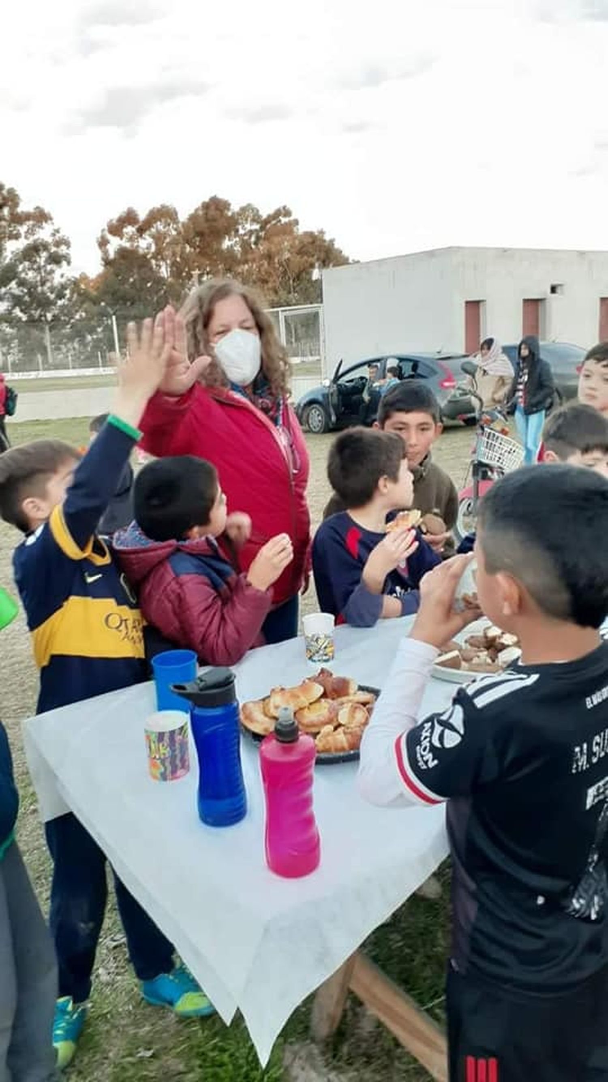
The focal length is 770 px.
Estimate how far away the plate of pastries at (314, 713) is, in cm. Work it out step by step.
Endpoints: (241, 706), (358, 752)
Physical size ≈ 27.8 cm
Size in pixels = sqrt((358 - 241)^2 + (752 - 706)^2) = 126 px
Depth = focal length * physical size / size in pixels = 770 * 27.8 / 126 = 169.9 cm
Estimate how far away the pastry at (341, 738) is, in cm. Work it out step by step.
Endpoints: (314, 741), (361, 739)
Physical size ≈ 9.9 cm
Size in pixels = sqrt((361 - 314)^2 + (741 - 739)^2) = 47 px
Depth = focal length * physical size / size in pixels = 770 * 9.9 / 47 = 162.2 cm
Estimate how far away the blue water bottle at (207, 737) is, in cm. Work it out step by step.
Endpoints: (201, 672), (232, 826)
Physical size ≈ 28.8 cm
Size in pixels = sqrt((232 - 201)^2 + (826 - 672)^2) = 157 px
Depth = focal length * physical size / size in pixels = 770 * 28.8 / 157 = 141.2 cm
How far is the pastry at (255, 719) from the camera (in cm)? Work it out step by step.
Endpoints: (260, 700), (260, 737)
Physical size ≈ 8.1 cm
Size in pixels = 737 - 700 = 37 px
Depth = focal length * physical size / size in pixels = 770 * 8.1 / 37 = 168.6 cm
